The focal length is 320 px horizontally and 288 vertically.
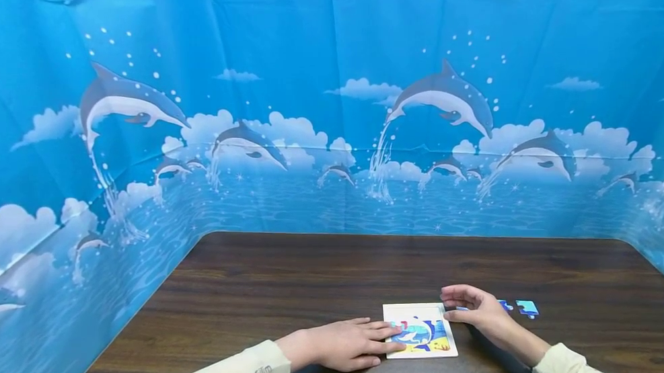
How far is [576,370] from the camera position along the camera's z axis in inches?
12.68

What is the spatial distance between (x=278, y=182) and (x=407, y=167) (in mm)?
283

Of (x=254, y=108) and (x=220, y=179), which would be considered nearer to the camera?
(x=254, y=108)

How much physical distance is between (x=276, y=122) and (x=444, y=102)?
0.32 m

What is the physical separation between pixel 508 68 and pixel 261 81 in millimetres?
429

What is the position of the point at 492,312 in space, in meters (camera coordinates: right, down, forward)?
(0.234, 0.206, 0.431)

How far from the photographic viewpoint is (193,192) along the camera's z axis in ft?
2.47

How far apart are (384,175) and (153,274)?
1.666 ft

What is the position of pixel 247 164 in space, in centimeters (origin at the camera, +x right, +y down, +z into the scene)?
(-17.7, -5.1, 70.7)

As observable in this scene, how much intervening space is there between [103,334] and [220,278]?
7.63 inches

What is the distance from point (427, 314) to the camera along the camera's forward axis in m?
0.53

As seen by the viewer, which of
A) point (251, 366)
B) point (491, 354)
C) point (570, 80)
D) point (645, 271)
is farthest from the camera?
point (645, 271)

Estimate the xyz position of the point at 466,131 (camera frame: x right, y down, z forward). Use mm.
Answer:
(254, -117, 582)

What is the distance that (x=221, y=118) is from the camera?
66.5 centimetres

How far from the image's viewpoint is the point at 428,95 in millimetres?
564

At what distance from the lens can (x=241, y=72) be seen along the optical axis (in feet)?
1.98

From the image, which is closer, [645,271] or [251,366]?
[251,366]

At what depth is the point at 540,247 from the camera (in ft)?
2.15

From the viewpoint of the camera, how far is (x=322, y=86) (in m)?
0.59

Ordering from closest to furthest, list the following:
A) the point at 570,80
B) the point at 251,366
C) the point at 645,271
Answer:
1. the point at 251,366
2. the point at 570,80
3. the point at 645,271

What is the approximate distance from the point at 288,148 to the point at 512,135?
437 mm

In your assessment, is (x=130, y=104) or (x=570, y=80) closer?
(x=570, y=80)

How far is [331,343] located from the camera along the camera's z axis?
0.43 m
